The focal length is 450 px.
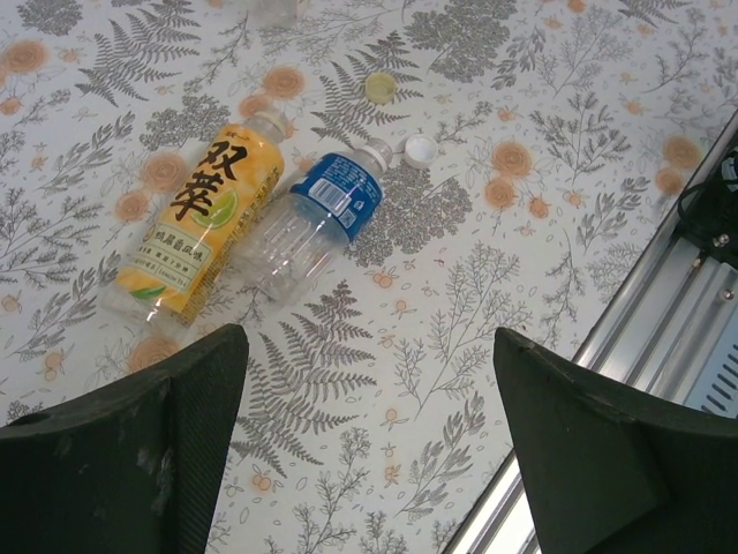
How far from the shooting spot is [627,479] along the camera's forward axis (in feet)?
0.241

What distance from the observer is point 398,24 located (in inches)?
19.14

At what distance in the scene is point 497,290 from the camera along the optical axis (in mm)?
393

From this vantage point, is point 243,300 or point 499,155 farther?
point 499,155

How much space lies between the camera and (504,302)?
15.35 inches

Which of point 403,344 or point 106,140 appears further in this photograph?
point 106,140

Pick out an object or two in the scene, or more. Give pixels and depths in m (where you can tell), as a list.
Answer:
- yellow-labelled bottle (196, 221): 0.329 m
- clear blue-labelled bottle (317, 214)
- white cap (419, 147): 0.431 m
- yellowish cap (378, 87): 0.455 m

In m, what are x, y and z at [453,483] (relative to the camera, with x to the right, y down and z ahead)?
(0.067, 0.155, 0.340)

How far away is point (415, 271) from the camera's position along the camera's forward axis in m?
0.393

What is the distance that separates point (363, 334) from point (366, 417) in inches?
2.58

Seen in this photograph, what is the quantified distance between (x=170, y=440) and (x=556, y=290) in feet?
1.209

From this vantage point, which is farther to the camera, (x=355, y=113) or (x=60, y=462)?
(x=355, y=113)

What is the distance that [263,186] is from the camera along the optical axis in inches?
14.29

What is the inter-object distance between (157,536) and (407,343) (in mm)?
290

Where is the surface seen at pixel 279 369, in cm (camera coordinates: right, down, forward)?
(-6.7, 7.3, 35.8)

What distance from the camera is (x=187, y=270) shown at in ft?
1.056

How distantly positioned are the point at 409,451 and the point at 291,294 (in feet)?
0.513

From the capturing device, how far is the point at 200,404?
0.111 meters
